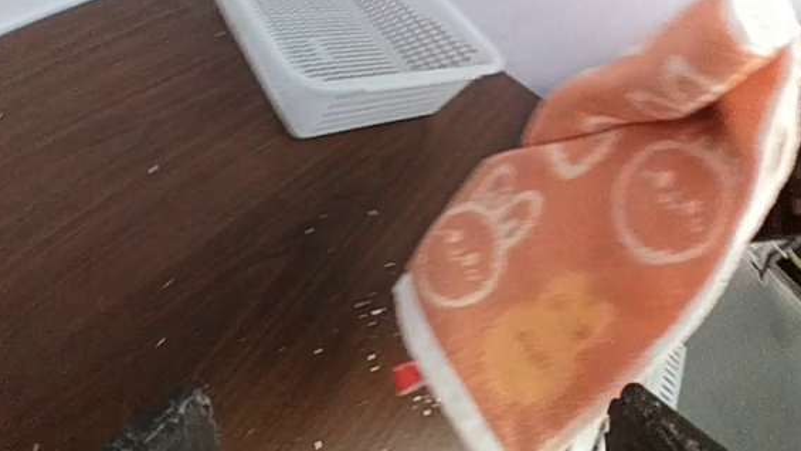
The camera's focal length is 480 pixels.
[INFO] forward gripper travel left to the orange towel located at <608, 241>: 8.0 centimetres
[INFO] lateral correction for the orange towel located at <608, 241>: right
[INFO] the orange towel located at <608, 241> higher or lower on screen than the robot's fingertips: higher
